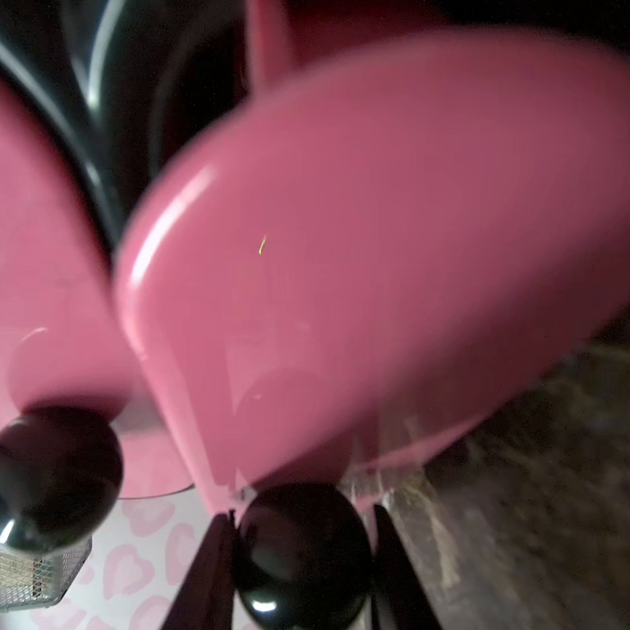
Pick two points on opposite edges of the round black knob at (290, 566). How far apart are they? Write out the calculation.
Physical size ≈ 2.7 cm
Edges: (234, 566), (371, 566)
Size in the image = 371 − 234 = 137 px
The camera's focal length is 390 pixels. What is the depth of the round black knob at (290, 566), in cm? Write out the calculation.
Distance from the camera = focal length × physical size ÷ size in the image = 390 × 2.7 ÷ 137 = 7.7 cm
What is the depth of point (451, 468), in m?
0.091
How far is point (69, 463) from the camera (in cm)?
8.3
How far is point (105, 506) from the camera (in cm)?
9.0
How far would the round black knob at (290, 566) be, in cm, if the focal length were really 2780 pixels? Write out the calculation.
Distance from the camera = focal length × physical size ÷ size in the image = 2780 × 2.7 ÷ 137 = 54.8 cm
